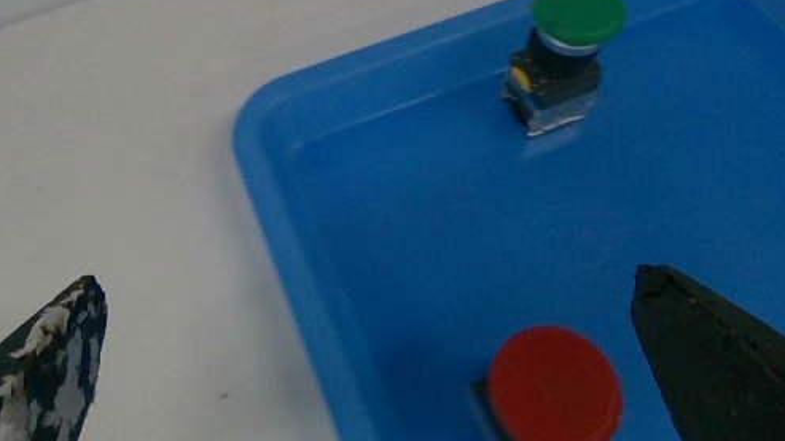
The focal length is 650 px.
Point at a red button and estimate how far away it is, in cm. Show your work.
Location: (553, 386)
Endpoints: (511, 437), (599, 349)
Span in pixels = sqrt((599 - 511)^2 + (437 - 349)^2) = 124 px
Actual span ≈ 3.9 cm
Depth = focal length * actual span / span in pixels = 650 * 3.9 / 124 = 20.4 cm
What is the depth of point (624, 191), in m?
0.305
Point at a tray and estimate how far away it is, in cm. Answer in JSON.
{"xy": [433, 231], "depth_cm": 30.1}
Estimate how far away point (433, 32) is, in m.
0.325
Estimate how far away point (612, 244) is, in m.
0.292
